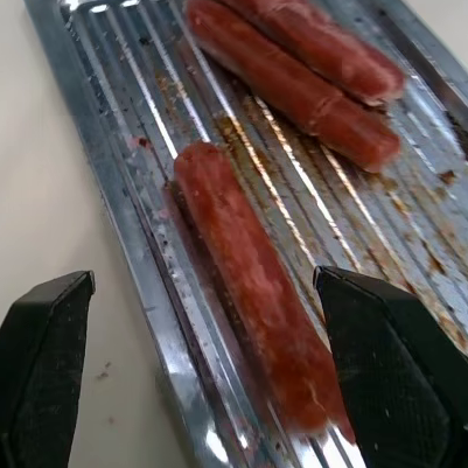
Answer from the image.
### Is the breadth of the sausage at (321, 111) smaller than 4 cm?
Yes.

